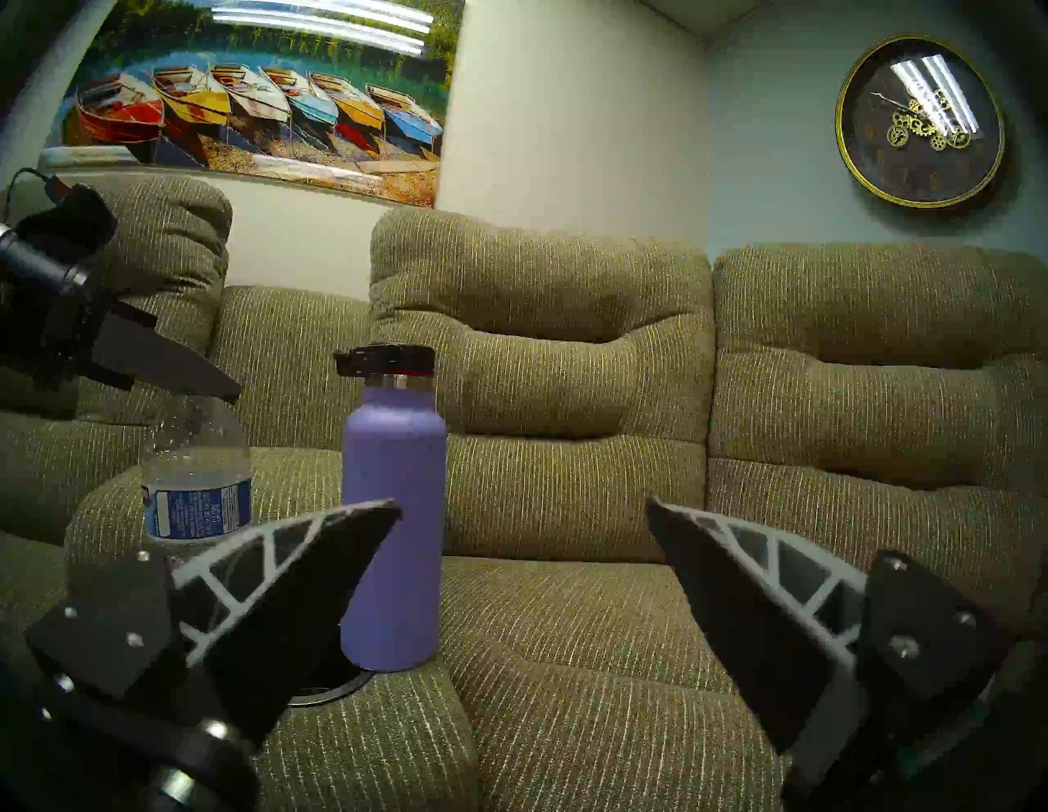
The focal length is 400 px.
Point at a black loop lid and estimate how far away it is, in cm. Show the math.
Position in the image: (373, 359)
Edges: (335, 360), (434, 359)
Size in the image = √((434 - 335)² + (360 - 359)²) = 99 px
Actual size ≈ 7.0 cm
Distance from the camera = focal length · actual size / size in the image = 400 · 7.0 / 99 = 28.3 cm
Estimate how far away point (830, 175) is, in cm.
113.1
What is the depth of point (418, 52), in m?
1.07
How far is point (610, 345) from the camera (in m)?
0.77
